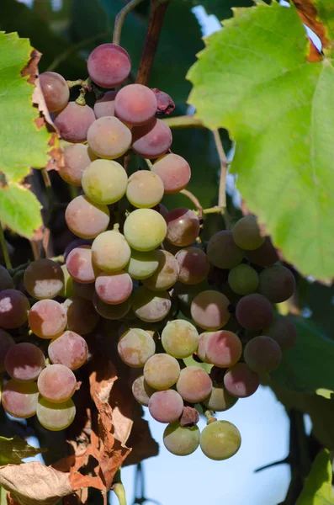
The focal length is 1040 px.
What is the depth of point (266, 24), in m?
0.367
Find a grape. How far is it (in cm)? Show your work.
Location: (104, 182)
Opposite edges: (87, 167), (122, 195)
Size in pixels = √((122 - 87)² + (195 - 167)²) = 45 px
True size ≈ 1.6 cm
Distance = focal length × true size / size in pixels = 1040 × 1.6 / 45 = 37.0 cm
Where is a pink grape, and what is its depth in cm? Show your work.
Location: (108, 65)
Opposite edges: (98, 85), (119, 45)
Size in pixels = √((119 - 98)² + (85 - 45)²) = 45 px
True size ≈ 1.6 cm
Distance = focal length × true size / size in pixels = 1040 × 1.6 / 45 = 37.0 cm
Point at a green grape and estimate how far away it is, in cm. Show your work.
Location: (220, 440)
Opposite edges: (201, 448), (239, 433)
Size in pixels = √((239 - 201)² + (448 - 433)²) = 41 px
True size ≈ 1.6 cm
Distance = focal length × true size / size in pixels = 1040 × 1.6 / 41 = 40.6 cm
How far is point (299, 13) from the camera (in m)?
0.377
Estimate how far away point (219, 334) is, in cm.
40.0
